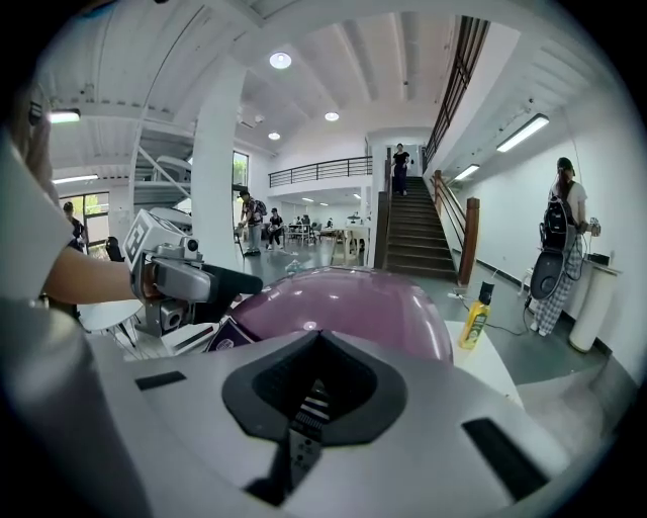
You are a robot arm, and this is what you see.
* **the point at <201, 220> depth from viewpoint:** 0.918 m
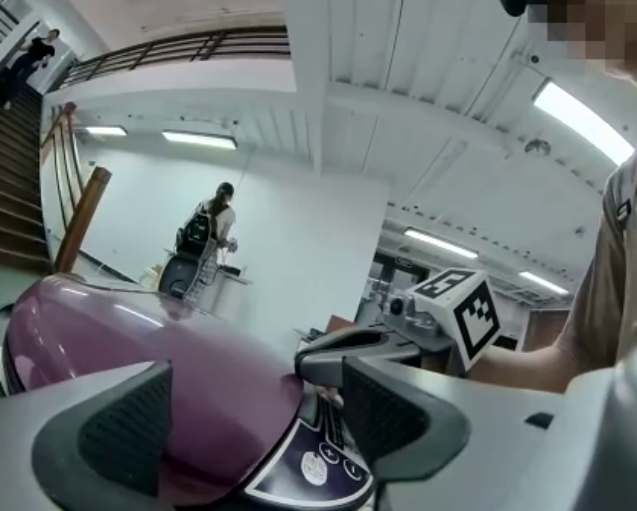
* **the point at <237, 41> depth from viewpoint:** 2.067 m
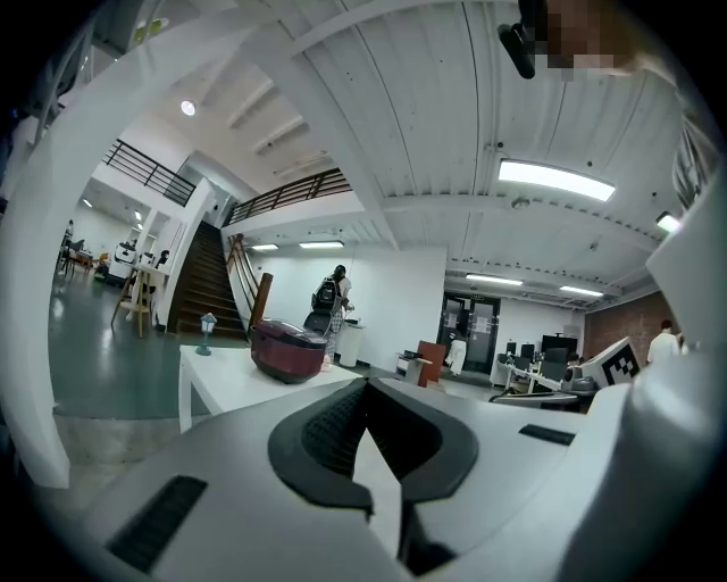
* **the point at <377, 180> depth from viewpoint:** 2.010 m
